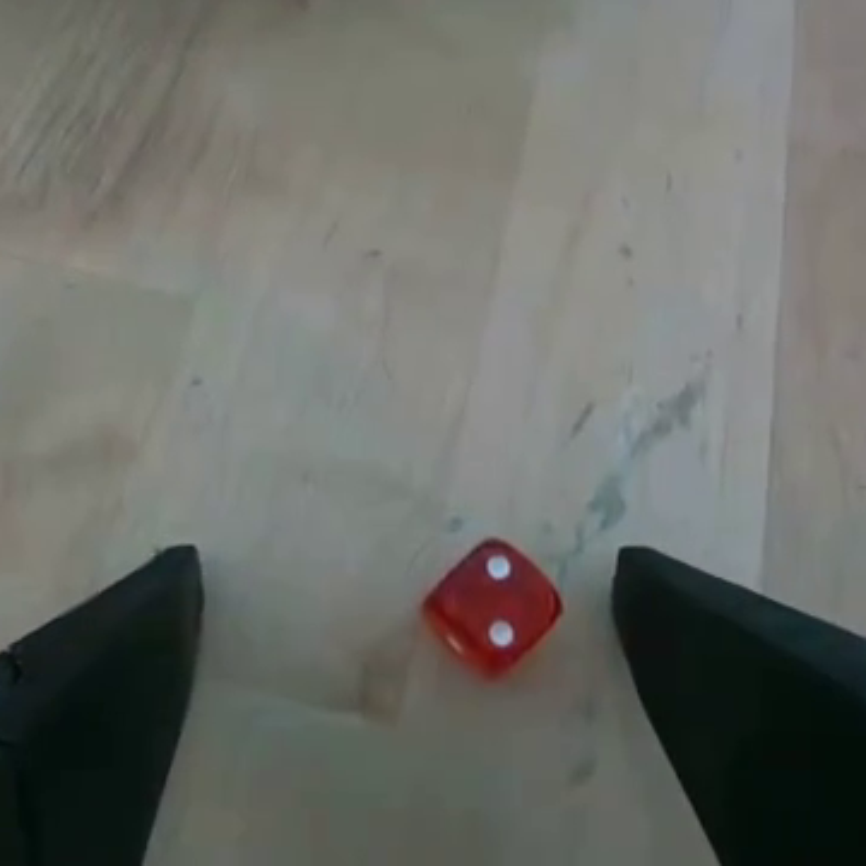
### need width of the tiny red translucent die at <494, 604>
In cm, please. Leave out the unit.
1.5

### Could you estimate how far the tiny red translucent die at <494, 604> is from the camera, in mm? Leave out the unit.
95

